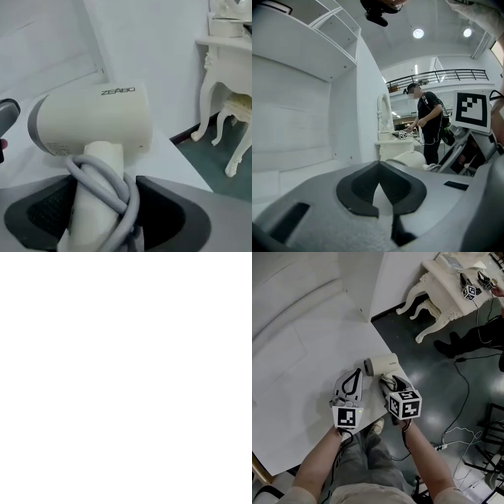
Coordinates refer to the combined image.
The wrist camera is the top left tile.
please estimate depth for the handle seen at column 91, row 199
The handle seen at column 91, row 199 sits about 7 cm away.
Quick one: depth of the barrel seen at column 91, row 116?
Estimated at 9 cm.
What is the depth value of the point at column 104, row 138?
Around 9 cm.
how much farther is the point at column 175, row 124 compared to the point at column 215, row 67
Around 33 cm, I think.
